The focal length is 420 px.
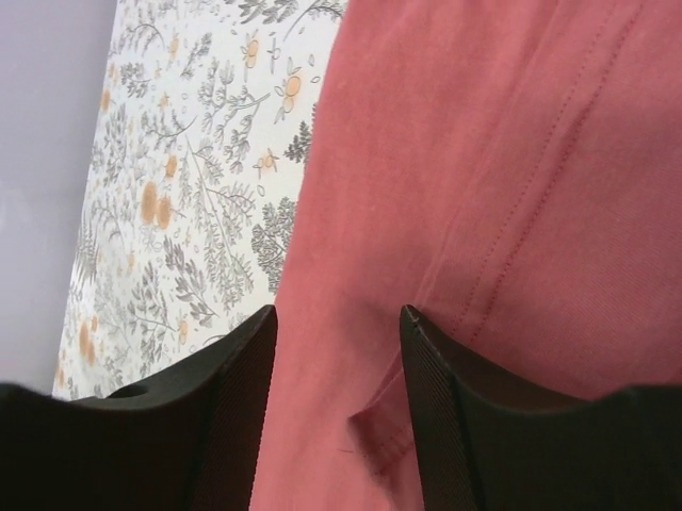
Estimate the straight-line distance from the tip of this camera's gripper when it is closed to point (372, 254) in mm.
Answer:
31

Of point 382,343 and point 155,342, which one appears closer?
point 382,343

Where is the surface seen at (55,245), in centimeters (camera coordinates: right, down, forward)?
(-42.1, -2.2, 61.2)

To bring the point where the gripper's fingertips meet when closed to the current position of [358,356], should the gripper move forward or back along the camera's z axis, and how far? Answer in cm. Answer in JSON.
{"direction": "forward", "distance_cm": 2.5}

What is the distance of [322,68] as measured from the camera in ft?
0.70

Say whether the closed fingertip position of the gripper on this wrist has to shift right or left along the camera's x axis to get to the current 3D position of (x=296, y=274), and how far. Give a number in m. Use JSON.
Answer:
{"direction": "left", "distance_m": 0.020}

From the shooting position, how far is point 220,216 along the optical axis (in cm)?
28.3

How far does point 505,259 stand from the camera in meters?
0.12

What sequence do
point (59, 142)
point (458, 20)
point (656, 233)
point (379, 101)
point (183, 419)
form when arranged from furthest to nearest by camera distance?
point (59, 142) > point (379, 101) > point (458, 20) > point (656, 233) > point (183, 419)

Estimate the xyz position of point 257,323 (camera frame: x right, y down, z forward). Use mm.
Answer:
(-25, 19, 123)

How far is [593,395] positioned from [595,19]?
0.330ft

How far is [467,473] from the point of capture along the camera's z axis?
0.07m

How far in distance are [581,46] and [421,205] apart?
6.6cm

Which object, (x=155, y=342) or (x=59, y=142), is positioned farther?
(x=59, y=142)

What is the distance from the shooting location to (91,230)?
0.53 metres

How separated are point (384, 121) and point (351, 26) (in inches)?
1.90

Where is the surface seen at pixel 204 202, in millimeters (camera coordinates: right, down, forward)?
(-99, -41, 301)

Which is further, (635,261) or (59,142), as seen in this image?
(59,142)

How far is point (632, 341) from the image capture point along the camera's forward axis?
102mm

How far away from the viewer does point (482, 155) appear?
0.444 feet

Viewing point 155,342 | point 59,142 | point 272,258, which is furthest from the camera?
point 59,142

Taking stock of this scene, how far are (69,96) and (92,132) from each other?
51mm

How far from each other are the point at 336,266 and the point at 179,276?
190 millimetres

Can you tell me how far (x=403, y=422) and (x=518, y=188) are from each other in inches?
3.60

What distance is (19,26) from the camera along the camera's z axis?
48.7 cm

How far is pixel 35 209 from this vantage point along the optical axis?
57.6 centimetres

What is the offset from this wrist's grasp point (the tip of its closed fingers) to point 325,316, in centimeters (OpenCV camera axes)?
(-0.6, 0.6, 3.7)
